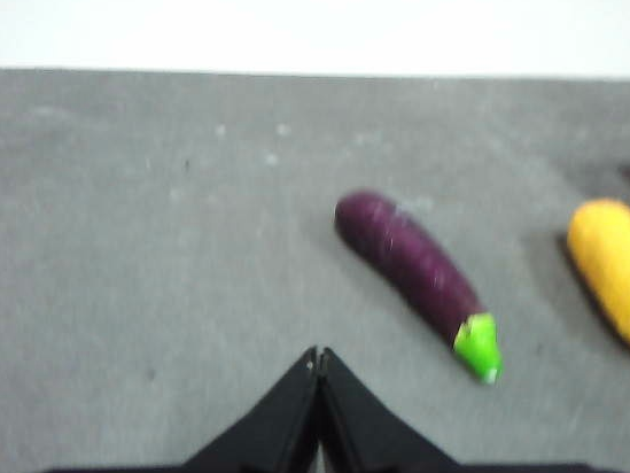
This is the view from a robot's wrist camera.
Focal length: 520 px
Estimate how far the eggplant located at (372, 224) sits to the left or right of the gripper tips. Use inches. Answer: Looks like 1.4 inches right.
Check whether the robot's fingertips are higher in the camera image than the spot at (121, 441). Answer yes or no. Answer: Yes.
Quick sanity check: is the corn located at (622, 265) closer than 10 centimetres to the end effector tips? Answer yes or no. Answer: no
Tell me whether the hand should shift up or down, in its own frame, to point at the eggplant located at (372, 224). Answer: It's down in the gripper's frame.
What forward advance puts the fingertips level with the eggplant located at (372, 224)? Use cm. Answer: It's 22.0 centimetres.
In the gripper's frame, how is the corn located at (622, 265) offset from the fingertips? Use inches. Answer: It's 7.3 inches right, 1.7 inches down and 7.3 inches forward.
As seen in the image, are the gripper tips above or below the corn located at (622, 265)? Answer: The gripper tips appear below the corn located at (622, 265) in the image.
